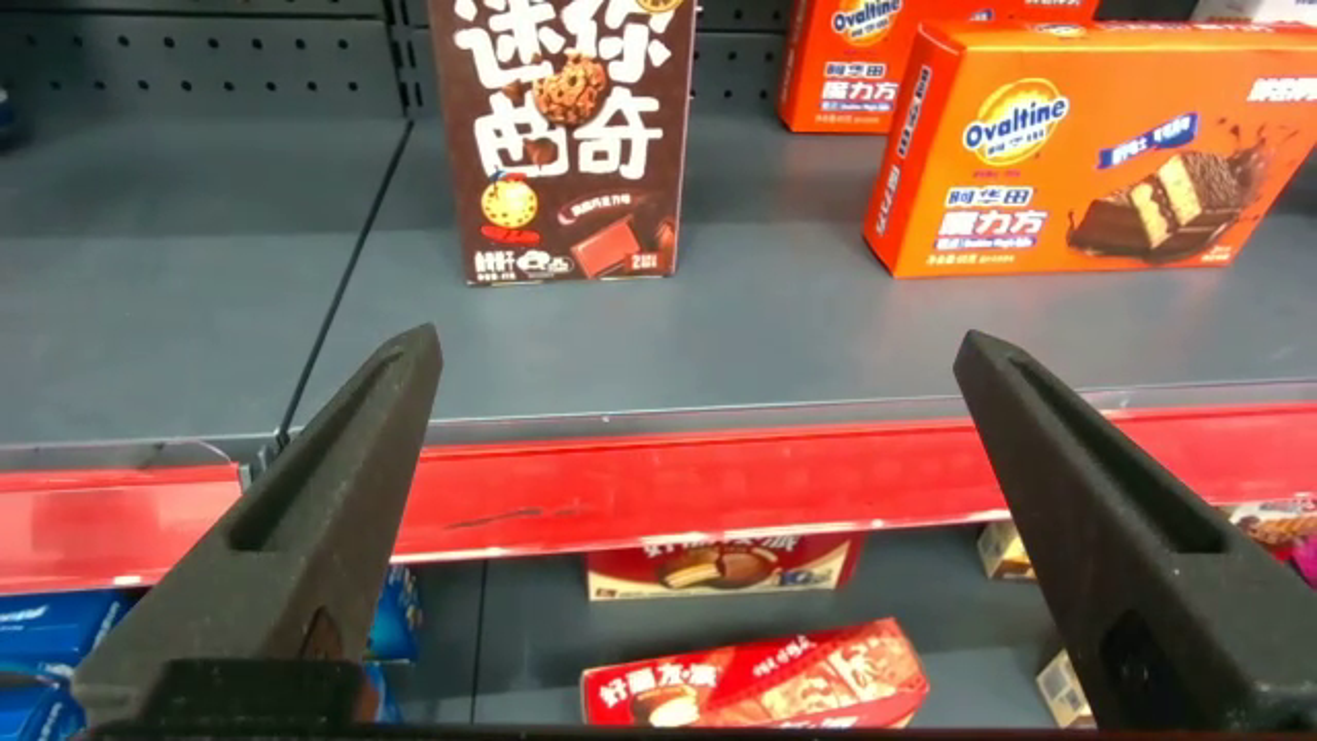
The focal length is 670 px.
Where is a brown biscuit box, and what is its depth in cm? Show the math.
Pixel: (564, 71)
Endpoints: (449, 143), (684, 143)
Span in pixels = 684 − 449 = 235 px
Real span ≈ 9.4 cm
Depth = focal length × real span ÷ span in pixels = 670 × 9.4 ÷ 235 = 26.8 cm
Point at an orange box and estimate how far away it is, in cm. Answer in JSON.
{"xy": [1099, 145], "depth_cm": 28.4}
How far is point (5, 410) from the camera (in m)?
0.225
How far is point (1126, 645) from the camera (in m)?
0.077
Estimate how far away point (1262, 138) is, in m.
0.292
